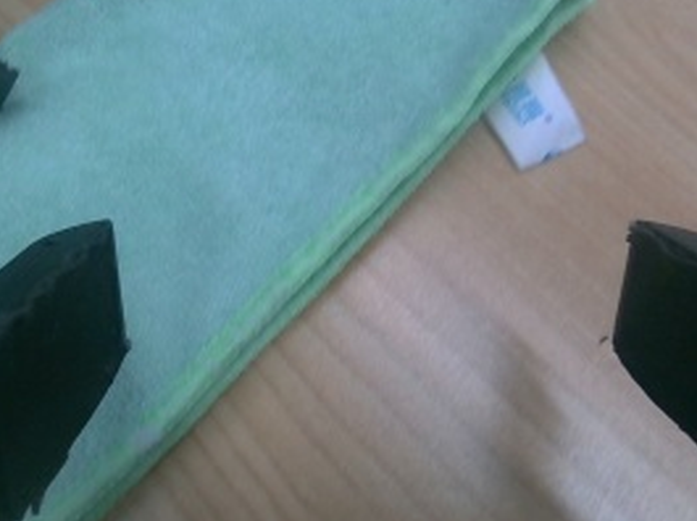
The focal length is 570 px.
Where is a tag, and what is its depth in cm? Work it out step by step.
Position in the image: (532, 117)
Opposite edges: (513, 84), (554, 157)
Size in pixels = √((554 - 513)² + (157 - 84)²) = 84 px
Real size ≈ 2.3 cm
Distance from the camera = focal length · real size / size in pixels = 570 · 2.3 / 84 = 15.6 cm
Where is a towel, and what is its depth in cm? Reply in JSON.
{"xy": [266, 64], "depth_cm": 15.8}
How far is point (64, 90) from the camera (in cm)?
15.9
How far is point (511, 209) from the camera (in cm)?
14.3
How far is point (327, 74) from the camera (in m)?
0.156
